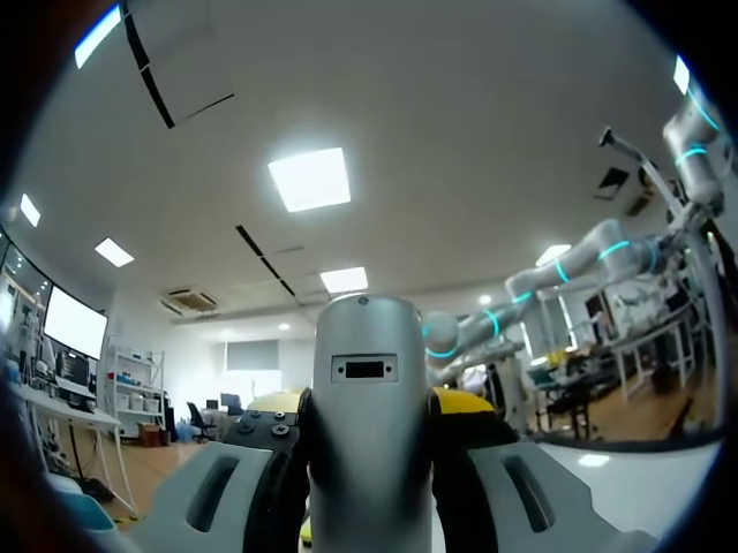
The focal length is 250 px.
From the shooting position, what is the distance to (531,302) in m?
0.716

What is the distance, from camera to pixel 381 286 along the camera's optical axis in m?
3.781

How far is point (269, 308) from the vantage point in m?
3.986

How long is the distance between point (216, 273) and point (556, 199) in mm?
4492

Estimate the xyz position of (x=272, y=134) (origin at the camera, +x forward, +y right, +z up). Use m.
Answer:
(1.398, -0.734, 1.088)

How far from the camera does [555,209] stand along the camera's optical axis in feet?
8.038

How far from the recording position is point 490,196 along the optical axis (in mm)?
2265

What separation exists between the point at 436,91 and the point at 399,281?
2.793m

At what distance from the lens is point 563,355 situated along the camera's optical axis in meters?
3.245

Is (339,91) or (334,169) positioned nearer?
(339,91)

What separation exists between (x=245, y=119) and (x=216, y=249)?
5.334 feet

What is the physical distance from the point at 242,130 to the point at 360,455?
75.89 inches

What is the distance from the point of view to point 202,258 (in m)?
2.422

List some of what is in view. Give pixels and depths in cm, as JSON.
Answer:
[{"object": "probe", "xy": [369, 393], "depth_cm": 8.1}]

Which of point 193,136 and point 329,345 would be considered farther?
point 193,136

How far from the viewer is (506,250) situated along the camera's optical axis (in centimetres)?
327.0

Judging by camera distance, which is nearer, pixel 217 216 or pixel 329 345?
pixel 329 345

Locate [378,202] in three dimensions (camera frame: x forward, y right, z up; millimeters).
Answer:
(2222, 36, 789)
